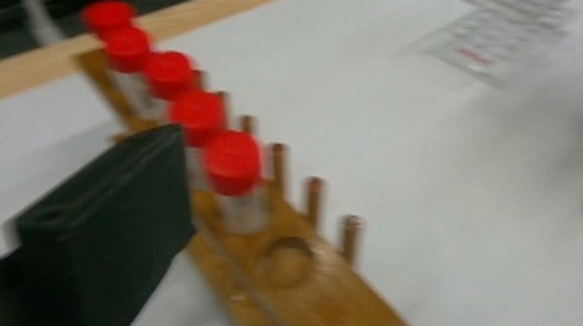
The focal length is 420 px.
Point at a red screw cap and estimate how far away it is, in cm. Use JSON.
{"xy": [107, 14], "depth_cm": 20.3}
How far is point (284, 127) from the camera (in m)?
0.345
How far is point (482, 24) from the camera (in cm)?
49.1
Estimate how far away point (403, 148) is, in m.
0.337
